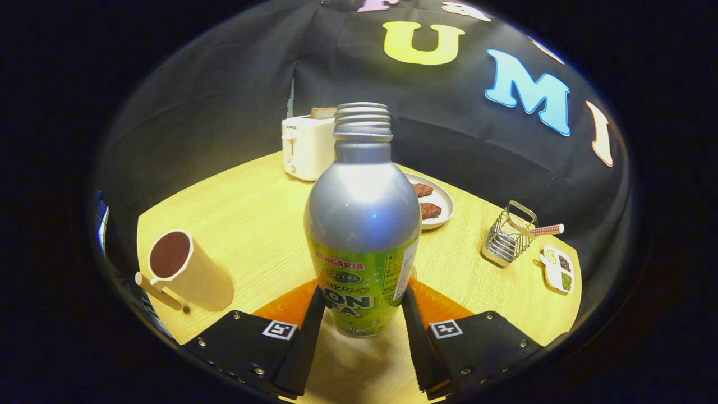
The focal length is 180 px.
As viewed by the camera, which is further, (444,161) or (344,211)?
(444,161)

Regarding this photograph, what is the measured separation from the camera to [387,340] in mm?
152

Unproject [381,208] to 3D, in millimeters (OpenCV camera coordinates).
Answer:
(7, 0, 75)

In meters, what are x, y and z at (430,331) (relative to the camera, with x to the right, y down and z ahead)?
(0.033, 0.069, 0.066)

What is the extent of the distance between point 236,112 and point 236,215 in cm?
73.7

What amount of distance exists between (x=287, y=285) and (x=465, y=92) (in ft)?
2.32

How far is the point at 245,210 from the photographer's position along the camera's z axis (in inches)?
13.53

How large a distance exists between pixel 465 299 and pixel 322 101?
99.1cm

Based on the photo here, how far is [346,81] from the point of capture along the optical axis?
1.997 feet

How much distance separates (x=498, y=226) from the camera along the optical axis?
0.28m

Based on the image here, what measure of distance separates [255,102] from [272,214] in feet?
2.73

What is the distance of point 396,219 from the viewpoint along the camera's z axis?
0.254ft

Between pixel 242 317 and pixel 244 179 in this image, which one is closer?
pixel 242 317

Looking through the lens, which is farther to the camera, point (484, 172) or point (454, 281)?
point (484, 172)

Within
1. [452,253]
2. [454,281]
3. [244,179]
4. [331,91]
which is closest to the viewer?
[454,281]

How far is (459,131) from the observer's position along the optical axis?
479mm

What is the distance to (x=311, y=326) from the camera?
8.3 cm

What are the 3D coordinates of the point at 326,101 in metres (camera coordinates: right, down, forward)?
(-0.182, -0.595, 0.729)

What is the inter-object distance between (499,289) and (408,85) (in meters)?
0.71

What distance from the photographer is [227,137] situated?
663 millimetres

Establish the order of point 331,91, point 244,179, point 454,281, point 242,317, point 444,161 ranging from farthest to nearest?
1. point 331,91
2. point 444,161
3. point 244,179
4. point 454,281
5. point 242,317

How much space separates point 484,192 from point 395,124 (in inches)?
16.49

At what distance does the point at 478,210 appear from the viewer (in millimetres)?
389
